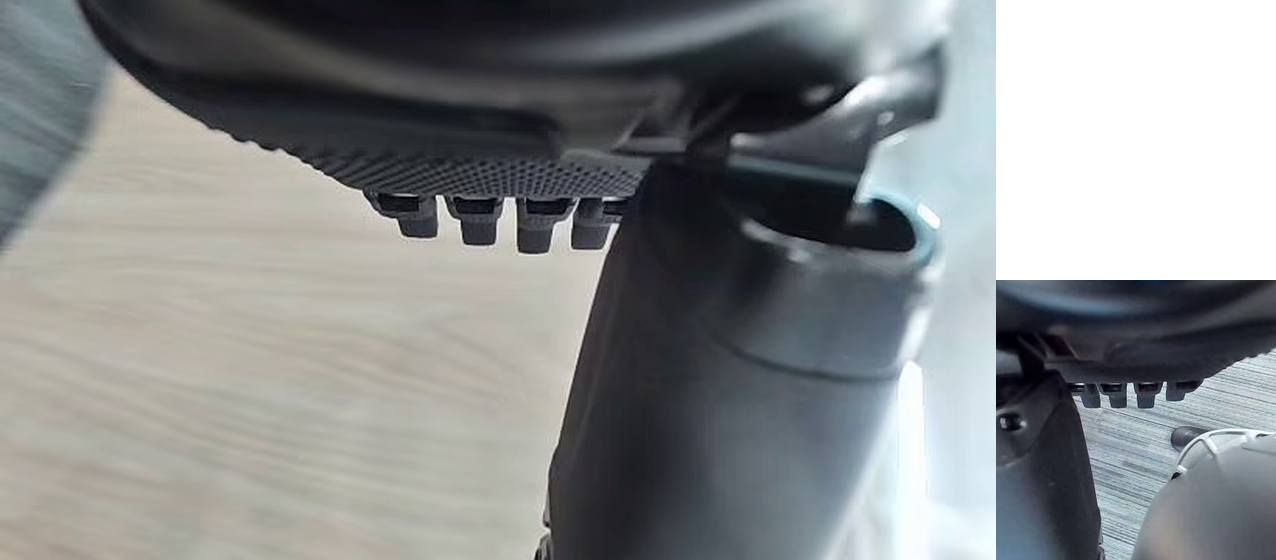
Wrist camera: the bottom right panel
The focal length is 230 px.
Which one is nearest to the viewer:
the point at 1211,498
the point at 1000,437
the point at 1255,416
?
the point at 1000,437

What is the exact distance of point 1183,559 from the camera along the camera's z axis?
0.475 feet

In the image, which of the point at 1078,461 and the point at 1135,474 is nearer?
the point at 1078,461

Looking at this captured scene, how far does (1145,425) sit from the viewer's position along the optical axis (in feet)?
1.959

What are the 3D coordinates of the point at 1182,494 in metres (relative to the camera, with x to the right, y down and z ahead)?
(0.030, 0.048, 0.148)

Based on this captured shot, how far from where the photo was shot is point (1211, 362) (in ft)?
0.210

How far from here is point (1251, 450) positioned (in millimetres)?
168

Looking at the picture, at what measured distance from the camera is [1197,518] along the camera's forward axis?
12.4cm

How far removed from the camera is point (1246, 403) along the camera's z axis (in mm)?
573

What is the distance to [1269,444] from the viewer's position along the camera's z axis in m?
0.182

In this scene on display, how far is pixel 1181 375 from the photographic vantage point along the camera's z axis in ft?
0.243

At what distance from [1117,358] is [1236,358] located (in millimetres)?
31

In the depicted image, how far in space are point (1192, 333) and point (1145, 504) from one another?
568 millimetres

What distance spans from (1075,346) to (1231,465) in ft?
0.431

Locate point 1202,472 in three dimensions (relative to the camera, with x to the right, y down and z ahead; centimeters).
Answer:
(4.4, 3.5, 15.5)

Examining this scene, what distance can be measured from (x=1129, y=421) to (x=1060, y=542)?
0.546 m

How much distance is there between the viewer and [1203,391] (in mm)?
590

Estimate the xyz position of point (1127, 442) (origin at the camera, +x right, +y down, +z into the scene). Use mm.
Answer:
(-21, 59, 596)

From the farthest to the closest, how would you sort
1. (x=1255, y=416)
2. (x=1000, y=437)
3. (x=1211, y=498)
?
(x=1255, y=416)
(x=1211, y=498)
(x=1000, y=437)

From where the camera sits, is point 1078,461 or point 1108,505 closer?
point 1078,461

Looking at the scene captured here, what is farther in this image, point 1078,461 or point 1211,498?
point 1211,498

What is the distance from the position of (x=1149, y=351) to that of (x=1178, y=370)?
1.7cm
